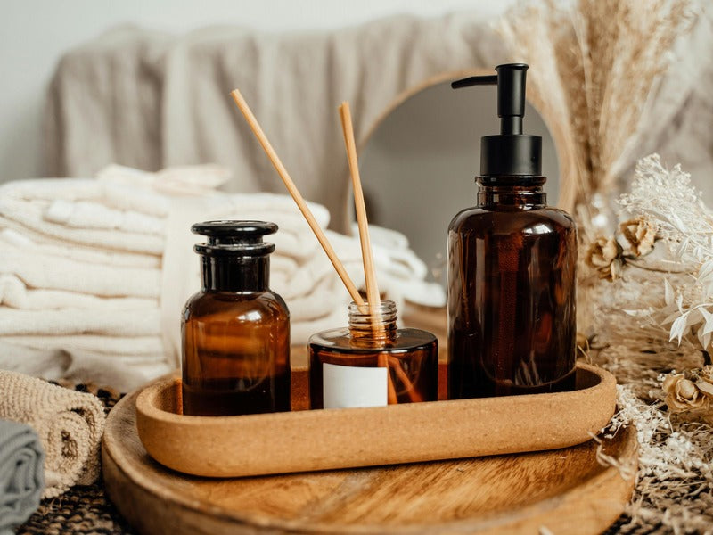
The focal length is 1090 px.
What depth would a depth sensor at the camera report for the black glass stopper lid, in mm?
The estimated depth of the black glass stopper lid from the camera is 615 mm.

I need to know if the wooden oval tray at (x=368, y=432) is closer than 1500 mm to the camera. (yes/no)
Yes.

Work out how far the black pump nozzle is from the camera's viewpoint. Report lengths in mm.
The black pump nozzle lies at roughly 644 mm from the camera.

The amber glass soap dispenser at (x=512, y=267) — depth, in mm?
The z-distance from the camera to the amber glass soap dispenser at (x=512, y=267) is 636 mm.

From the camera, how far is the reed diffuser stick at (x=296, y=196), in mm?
The camera's distance to the reed diffuser stick at (x=296, y=196) comes out to 644 mm.

